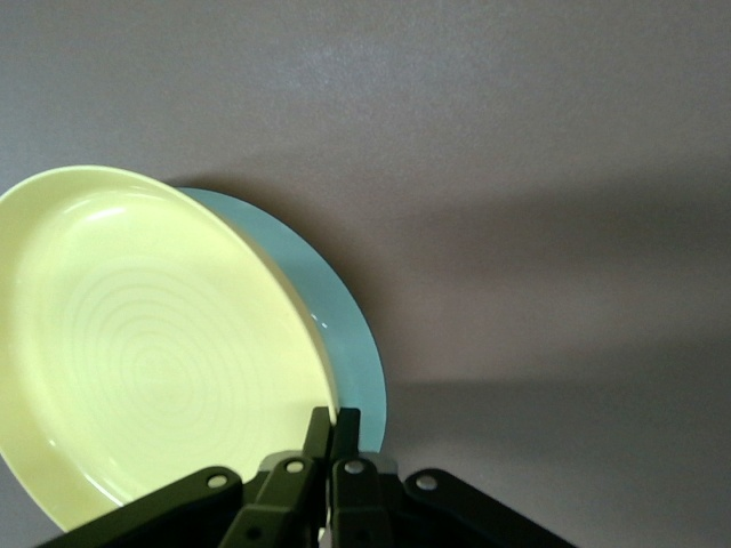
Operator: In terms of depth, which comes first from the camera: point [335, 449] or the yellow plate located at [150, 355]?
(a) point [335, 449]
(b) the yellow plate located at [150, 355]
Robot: a
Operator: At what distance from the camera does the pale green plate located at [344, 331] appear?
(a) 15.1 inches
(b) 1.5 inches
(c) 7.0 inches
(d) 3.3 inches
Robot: c
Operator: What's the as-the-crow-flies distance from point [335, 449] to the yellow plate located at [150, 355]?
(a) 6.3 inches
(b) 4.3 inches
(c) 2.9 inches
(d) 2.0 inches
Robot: b
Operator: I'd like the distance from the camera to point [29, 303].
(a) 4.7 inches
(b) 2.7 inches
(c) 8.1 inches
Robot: c
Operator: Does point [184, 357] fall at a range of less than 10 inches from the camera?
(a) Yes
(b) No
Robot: a
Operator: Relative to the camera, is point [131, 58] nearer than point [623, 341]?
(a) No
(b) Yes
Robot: a
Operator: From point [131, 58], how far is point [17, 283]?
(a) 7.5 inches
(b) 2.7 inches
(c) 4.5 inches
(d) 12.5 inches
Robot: c
